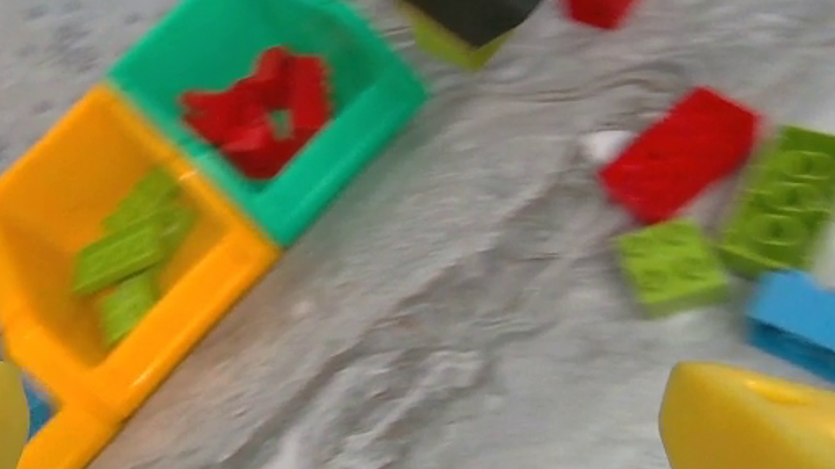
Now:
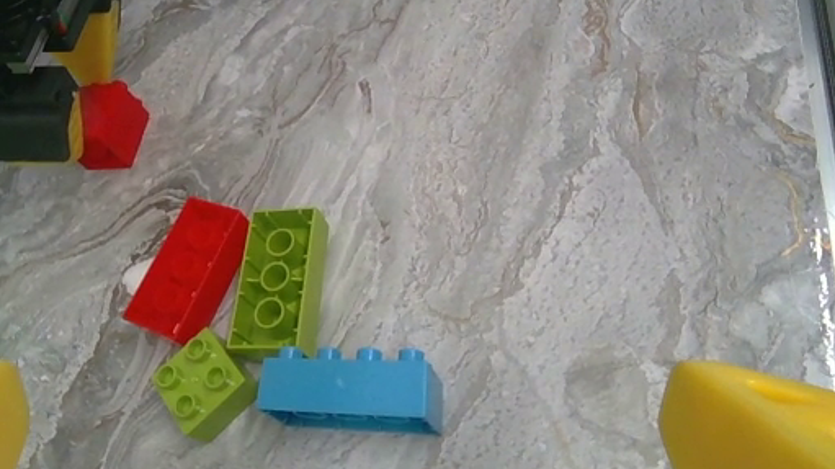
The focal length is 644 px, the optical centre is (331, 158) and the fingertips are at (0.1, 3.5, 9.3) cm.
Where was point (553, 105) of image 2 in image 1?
out of view
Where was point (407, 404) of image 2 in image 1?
out of view
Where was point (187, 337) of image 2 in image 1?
[656, 217]
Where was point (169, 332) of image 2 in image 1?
[636, 206]
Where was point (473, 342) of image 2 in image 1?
out of view
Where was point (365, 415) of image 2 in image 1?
out of view
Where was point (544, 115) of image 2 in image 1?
out of view
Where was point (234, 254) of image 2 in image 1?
[732, 157]
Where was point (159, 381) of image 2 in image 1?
[627, 246]
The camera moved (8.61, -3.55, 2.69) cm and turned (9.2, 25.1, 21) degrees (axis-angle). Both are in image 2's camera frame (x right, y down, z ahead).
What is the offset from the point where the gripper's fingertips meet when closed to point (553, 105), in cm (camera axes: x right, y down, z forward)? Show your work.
In image 1: out of view, so can't triangulate
Depth by eye ~ 30.1 cm
Right of the camera = (x - centre x) * depth / focal length = (553 - 331) * 30.1 / 644 = 10.4 cm
Down from the camera = (y - centre y) * depth / focal length = (105 - 158) * 30.1 / 644 = -2.5 cm
From the fingertips = (right, down, depth) - fingertips = (10.4, -2.5, 30.1) - (0.1, 3.5, 9.3) = (10.3, -6.0, 20.8) cm
Is that point where the fingertips would close? no
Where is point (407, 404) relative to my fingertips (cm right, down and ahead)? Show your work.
In image 1: out of view, so can't triangulate
Depth by eye ~ 21.8 cm
Right of the camera = (x - centre x) * depth / focal length = (407 - 331) * 21.8 / 644 = 2.6 cm
Down from the camera = (y - centre y) * depth / focal length = (404 - 158) * 21.8 / 644 = 8.3 cm
From the fingertips = (right, down, depth) - fingertips = (2.6, 8.3, 21.8) - (0.1, 3.5, 9.3) = (2.5, 4.8, 12.5) cm
Is that point where the fingertips would close? no
